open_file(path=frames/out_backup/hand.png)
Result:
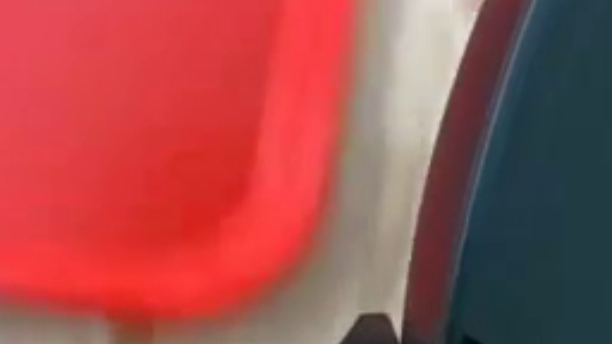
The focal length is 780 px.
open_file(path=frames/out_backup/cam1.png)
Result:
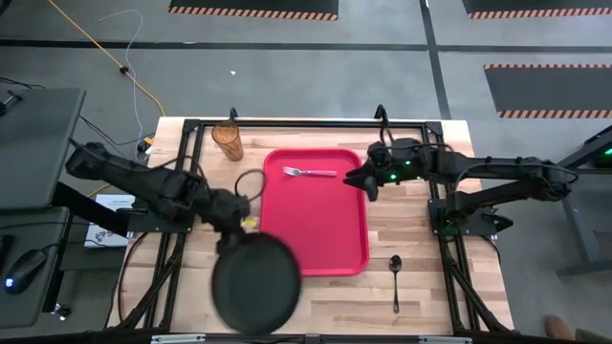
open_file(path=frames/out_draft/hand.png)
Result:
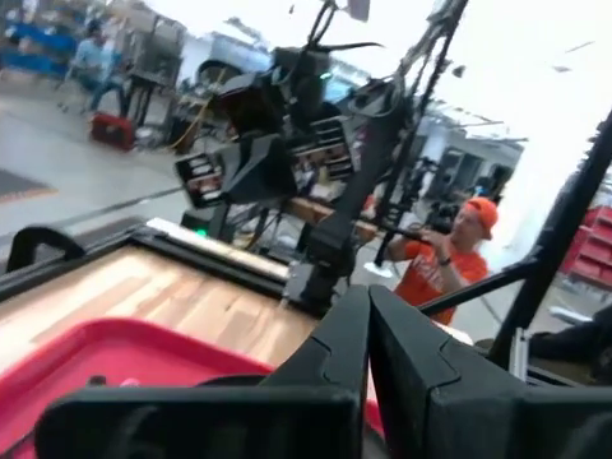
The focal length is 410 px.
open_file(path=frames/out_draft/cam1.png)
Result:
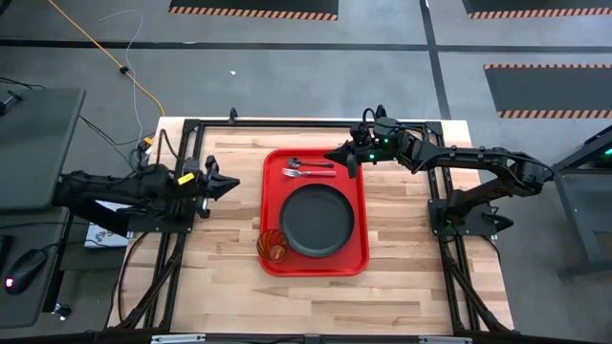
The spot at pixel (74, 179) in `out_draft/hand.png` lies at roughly 155.9 in from the camera.
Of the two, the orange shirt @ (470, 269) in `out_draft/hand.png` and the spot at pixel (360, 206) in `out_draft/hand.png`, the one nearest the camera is the spot at pixel (360, 206) in `out_draft/hand.png`.
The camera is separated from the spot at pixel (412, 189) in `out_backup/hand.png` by 13.9 in.
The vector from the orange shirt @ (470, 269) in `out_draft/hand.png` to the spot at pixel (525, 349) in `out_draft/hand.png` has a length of 52.0 in.
